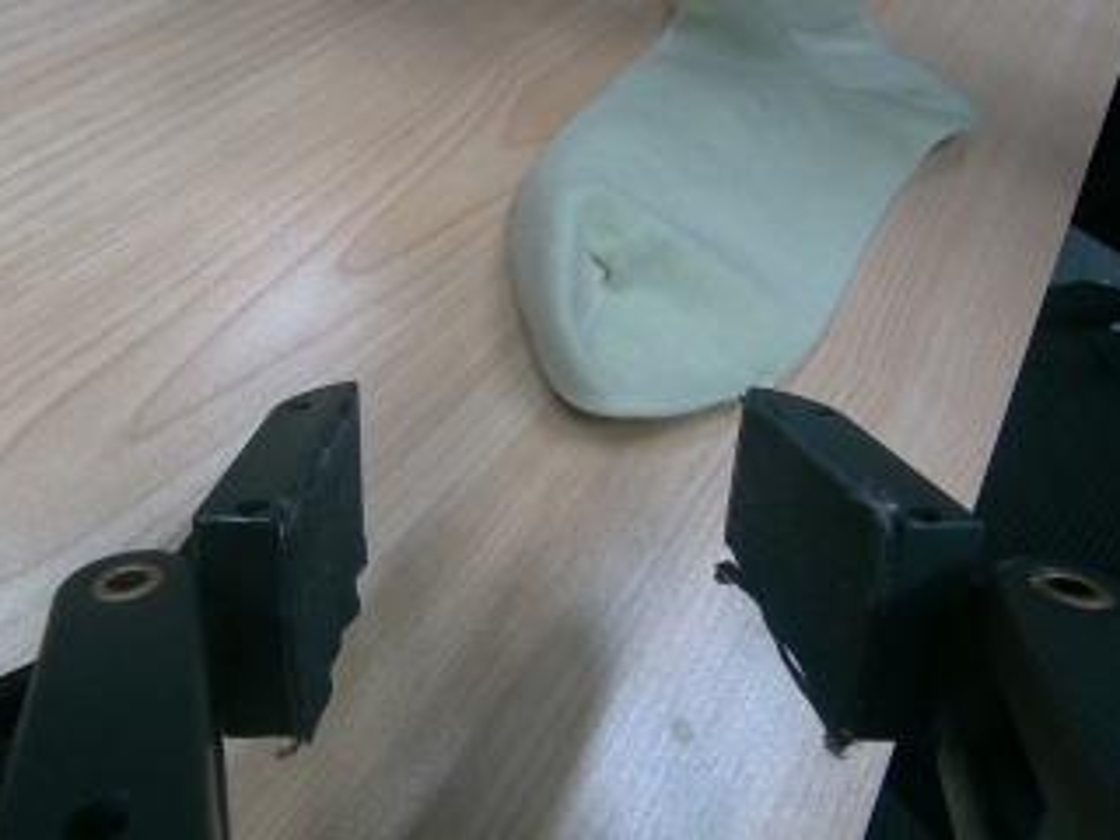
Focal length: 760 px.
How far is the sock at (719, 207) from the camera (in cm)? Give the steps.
True size: about 7.9 cm
Edge pixels: (598, 99), (830, 307)
Apparent size = sqrt((830 - 598)^2 + (307 - 99)^2) = 312 px
Distance = focal length * true size / apparent size = 760 * 7.9 / 312 = 19.2 cm
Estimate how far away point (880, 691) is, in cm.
7.4
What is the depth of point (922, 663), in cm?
7.2
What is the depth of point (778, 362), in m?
0.16
